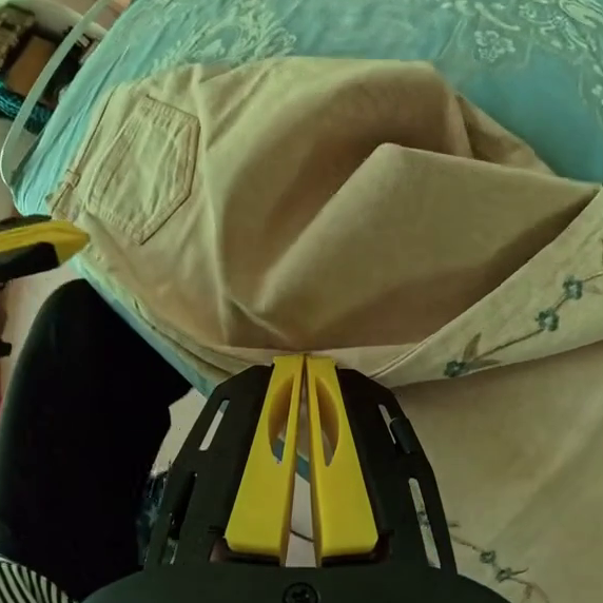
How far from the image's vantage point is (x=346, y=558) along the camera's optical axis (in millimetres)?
48

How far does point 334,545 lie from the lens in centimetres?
4.9

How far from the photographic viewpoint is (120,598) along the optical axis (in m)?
0.03

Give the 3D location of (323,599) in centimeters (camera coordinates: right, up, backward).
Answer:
(0.4, -5.0, -3.3)

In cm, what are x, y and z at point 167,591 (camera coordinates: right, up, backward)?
(-2.5, -5.0, -3.2)

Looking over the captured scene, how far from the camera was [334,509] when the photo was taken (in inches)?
2.25

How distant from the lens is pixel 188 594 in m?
0.03

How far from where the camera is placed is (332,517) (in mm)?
55

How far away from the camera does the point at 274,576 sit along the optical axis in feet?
0.12

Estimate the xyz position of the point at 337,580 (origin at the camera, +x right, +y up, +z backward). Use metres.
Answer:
(0.007, -0.049, -0.037)

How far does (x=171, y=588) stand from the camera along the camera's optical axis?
3.3cm

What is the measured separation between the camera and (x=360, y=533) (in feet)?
0.17
